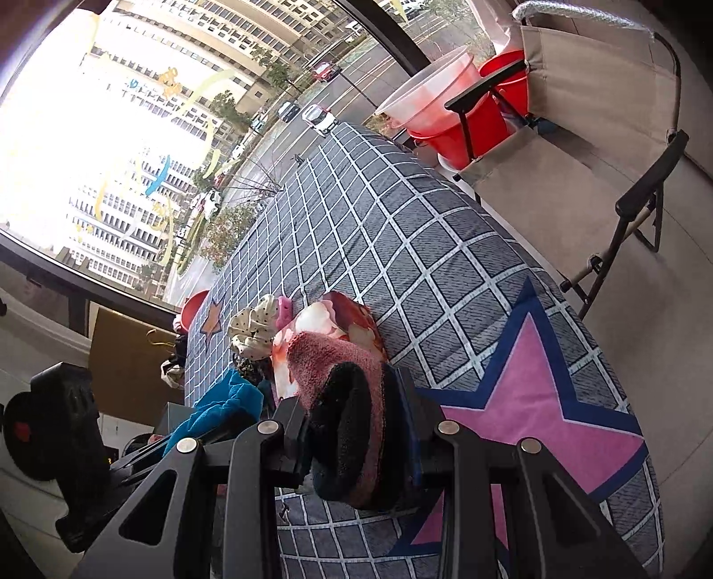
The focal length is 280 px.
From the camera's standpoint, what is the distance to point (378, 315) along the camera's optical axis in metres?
0.266

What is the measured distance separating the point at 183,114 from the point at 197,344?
32.24 inches

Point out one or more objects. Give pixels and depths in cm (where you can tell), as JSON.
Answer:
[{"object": "folding chair", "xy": [579, 146]}, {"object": "blue cloth", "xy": [219, 409], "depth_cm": 16.3}]

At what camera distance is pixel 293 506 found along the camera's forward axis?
25.1cm

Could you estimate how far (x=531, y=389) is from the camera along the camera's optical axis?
14.2cm

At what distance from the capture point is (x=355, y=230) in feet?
1.086

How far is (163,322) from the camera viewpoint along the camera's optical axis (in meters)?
1.248

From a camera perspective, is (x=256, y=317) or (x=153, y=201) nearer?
(x=256, y=317)

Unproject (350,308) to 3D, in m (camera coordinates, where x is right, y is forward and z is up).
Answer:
(-0.007, 0.235, -0.003)

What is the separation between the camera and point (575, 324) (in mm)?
146

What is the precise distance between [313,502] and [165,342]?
1.389m

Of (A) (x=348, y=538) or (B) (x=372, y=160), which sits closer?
(A) (x=348, y=538)

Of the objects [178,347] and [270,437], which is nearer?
[270,437]

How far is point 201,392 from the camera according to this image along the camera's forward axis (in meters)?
0.548

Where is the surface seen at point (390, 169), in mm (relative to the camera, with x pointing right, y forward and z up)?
(40, 313, 168)

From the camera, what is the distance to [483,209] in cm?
23.7

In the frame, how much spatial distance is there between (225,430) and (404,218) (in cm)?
24.2

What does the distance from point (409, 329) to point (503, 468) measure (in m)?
0.171
